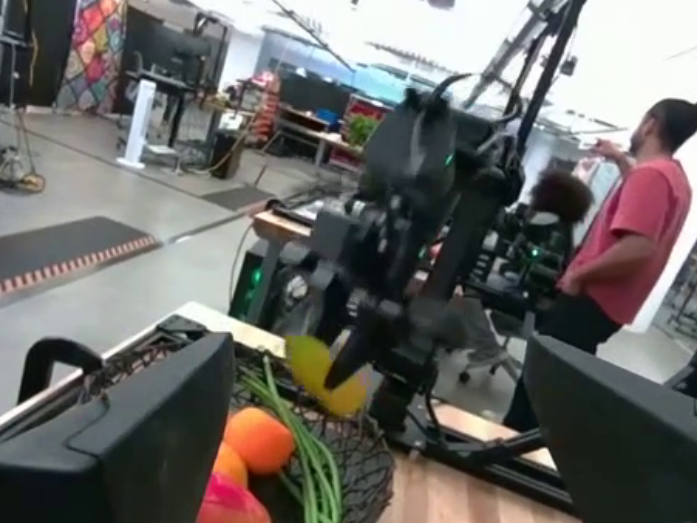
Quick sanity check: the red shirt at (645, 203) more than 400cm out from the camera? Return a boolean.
False
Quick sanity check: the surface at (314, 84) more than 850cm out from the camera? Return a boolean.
False
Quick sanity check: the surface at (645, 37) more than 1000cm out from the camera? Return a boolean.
False
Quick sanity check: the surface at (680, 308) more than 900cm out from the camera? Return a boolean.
False
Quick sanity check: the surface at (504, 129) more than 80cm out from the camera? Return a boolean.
False
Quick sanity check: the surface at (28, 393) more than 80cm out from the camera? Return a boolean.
False
